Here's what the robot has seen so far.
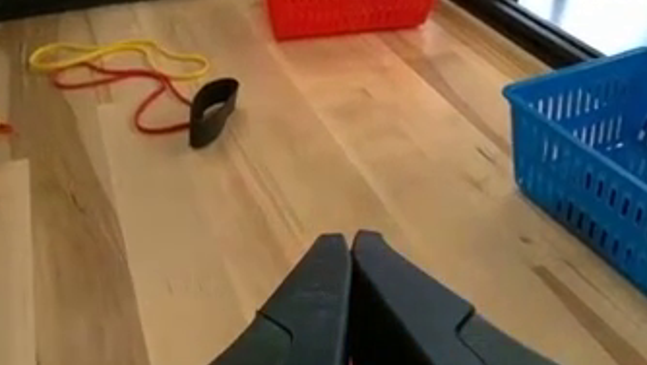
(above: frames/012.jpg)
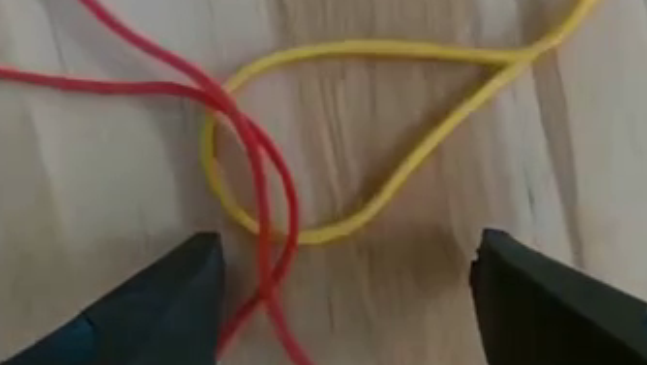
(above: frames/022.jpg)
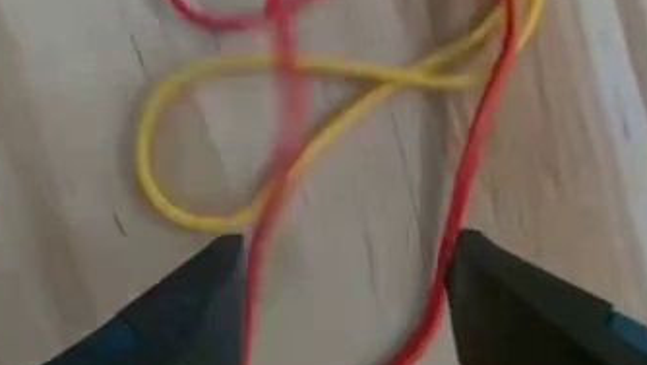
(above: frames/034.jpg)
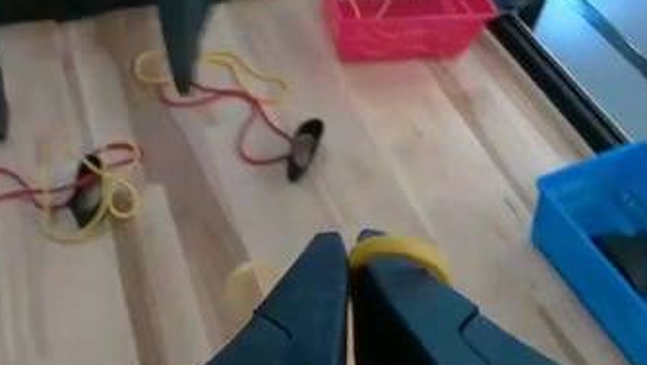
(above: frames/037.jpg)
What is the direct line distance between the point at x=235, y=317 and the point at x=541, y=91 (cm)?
36.5
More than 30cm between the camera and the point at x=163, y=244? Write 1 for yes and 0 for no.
1
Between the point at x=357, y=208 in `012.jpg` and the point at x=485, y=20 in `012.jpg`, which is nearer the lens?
point at x=357, y=208 in `012.jpg`
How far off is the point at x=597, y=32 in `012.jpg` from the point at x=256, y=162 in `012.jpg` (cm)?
247.6
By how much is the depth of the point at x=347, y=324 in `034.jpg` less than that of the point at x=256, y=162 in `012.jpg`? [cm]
23.3
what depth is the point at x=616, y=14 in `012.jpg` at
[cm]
263.2
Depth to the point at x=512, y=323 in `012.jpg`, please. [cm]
27.8
